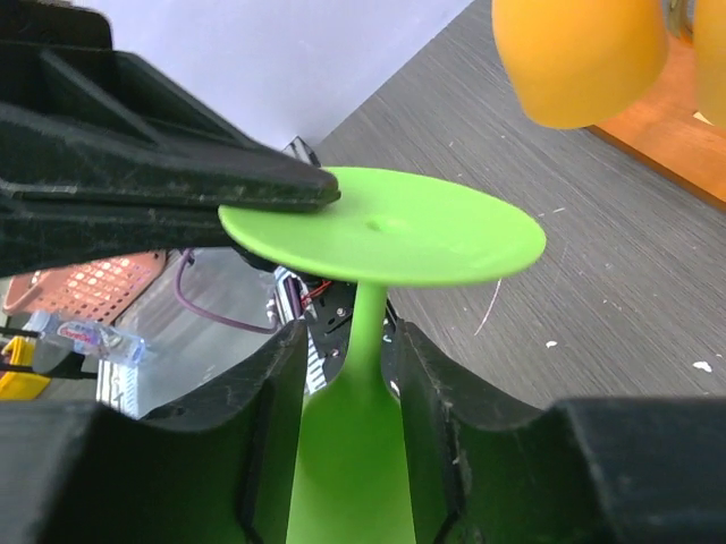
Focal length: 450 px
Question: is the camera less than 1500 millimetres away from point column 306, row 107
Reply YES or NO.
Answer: YES

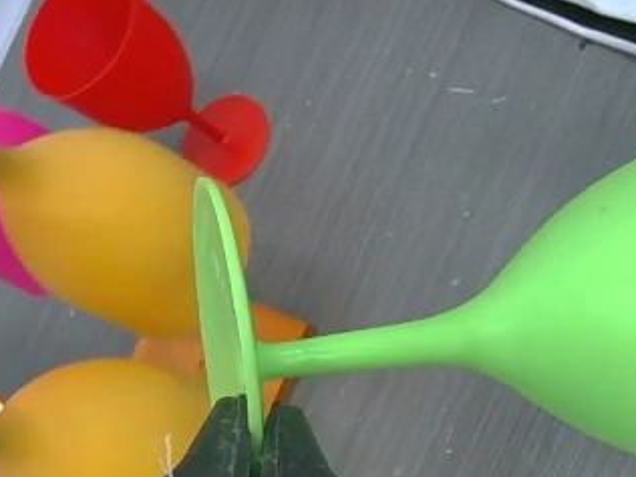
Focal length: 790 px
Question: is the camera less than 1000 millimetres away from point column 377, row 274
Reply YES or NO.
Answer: YES

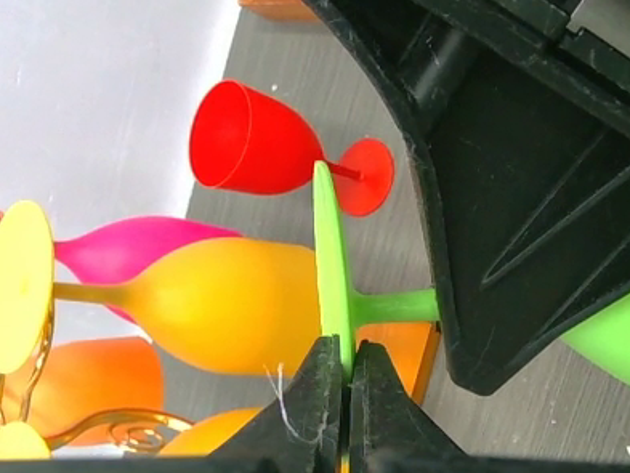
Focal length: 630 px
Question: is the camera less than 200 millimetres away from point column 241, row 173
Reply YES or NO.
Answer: NO

